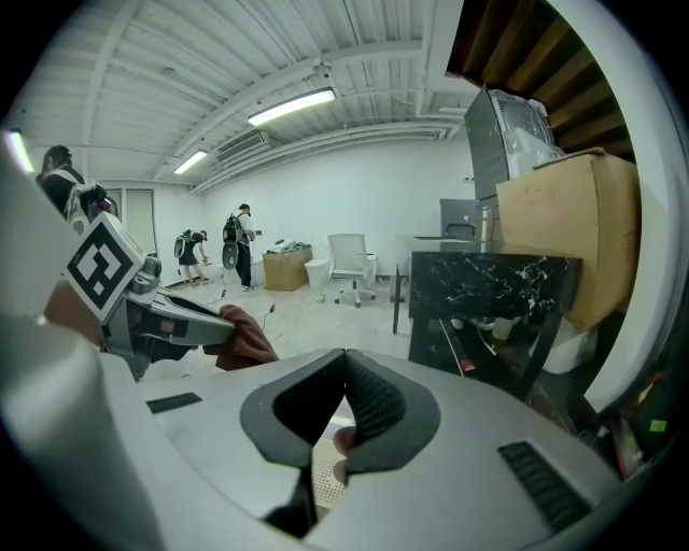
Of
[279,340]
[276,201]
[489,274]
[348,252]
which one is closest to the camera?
[489,274]

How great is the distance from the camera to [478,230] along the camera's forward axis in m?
0.750

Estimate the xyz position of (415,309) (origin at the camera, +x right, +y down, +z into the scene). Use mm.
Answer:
(156, 89, 338)

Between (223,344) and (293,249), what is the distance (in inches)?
110.31

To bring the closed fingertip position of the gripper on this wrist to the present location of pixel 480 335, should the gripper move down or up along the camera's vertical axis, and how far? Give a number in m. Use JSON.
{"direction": "down", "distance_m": 0.295}

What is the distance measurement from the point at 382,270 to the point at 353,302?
3.748ft

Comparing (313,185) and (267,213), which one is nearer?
(313,185)

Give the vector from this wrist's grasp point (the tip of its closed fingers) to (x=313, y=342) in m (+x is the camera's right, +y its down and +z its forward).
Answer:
(-0.258, 0.595, 1.242)

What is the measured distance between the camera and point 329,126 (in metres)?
2.476

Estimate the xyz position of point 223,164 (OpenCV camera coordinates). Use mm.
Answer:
(-2824, -2456, 2922)

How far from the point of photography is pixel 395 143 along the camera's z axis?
2430 millimetres

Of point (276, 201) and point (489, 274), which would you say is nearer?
point (489, 274)

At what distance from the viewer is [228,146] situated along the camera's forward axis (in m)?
2.422

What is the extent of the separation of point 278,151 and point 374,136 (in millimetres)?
1788

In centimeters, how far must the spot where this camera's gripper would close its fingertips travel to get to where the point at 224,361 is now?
16.3

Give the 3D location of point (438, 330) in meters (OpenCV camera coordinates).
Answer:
(0.525, 0.345, 0.803)

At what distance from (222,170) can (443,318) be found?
496.8 centimetres

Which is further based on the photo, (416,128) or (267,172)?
(267,172)

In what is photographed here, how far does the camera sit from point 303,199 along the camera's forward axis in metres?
3.110

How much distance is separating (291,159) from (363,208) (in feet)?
6.120

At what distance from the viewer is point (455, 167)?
7.380 ft

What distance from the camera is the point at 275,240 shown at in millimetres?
3491

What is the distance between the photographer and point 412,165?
2.451 m

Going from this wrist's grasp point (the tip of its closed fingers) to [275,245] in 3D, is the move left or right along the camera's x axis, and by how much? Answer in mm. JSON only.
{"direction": "left", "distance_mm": 1182}

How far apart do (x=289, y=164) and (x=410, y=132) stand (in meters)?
2.446

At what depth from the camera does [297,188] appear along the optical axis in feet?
10.139

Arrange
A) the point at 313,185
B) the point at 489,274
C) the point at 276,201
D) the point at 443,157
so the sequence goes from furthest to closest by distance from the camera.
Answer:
the point at 276,201, the point at 313,185, the point at 443,157, the point at 489,274
